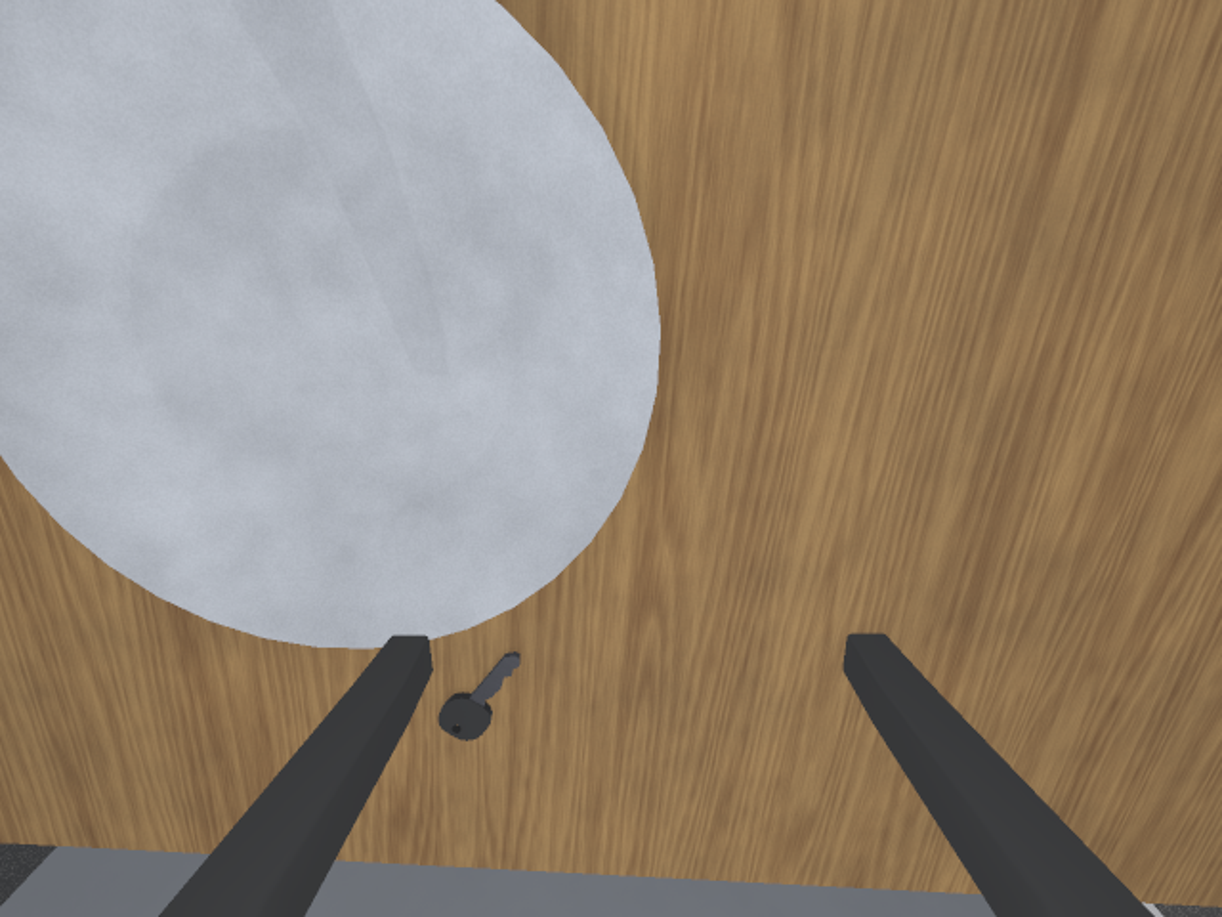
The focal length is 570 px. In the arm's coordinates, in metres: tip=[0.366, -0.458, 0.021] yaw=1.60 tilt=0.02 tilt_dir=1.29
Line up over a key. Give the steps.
Key: pixel (474, 707)
Where the gripper would land: (627, 523)
Gap right in the picture ≈ -0.060 m
Gap up in the picture ≈ -0.076 m
Picture right, in the arm's axes = (cos(yaw), sin(yaw)) = (cos(1.60), sin(1.60)) = (-0.029, 1.000)
Picture up, in the arm's axes = (-sin(yaw), cos(yaw)) = (-1.000, -0.029)
Move = gap right · picture right + gap up · picture up = -0.060 · (-0.029, 1.000) + (-0.076) · (-1.000, -0.029) = (0.078, -0.058) m
Goal = tip + move = (0.366, -0.458) + (0.078, -0.058) = (0.444, -0.516) m
Length of the move = √(0.078² + (-0.058)²) = 0.097 m
Lined up before the move (within 0.02 m)? 0.097 ≥ 0.02, so no
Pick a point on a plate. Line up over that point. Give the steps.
Plate: pixel (316, 306)
Where the gripper would land: (627, 523)
Gap right in the picture ≈ -0.094 m
Gap up in the picture ≈ 0.076 m
Picture right, in the arm's axes = (cos(yaw), sin(yaw)) = (cos(1.60), sin(1.60)) = (-0.029, 1.000)
Picture up, in the arm's axes = (-sin(yaw), cos(yaw)) = (-1.000, -0.029)
Move = gap right · picture right + gap up · picture up = -0.094 · (-0.029, 1.000) + 0.076 · (-1.000, -0.029) = (-0.073, -0.096) m
Goal = tip + move = (0.366, -0.458) + (-0.073, -0.096) = (0.293, -0.554) m
Length of the move = √((-0.073)² + (-0.096)²) = 0.121 m
Lined up before the move (within 0.02 m)? 0.121 ≥ 0.02, so no
